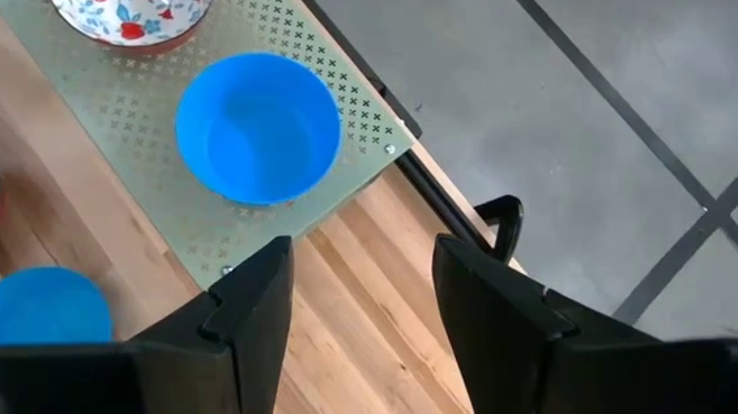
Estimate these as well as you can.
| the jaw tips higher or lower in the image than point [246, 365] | higher |
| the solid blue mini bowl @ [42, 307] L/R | left |
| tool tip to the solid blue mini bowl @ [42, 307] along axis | 23.8 centimetres |
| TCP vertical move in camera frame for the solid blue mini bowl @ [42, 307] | down |
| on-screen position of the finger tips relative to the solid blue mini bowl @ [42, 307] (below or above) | above |
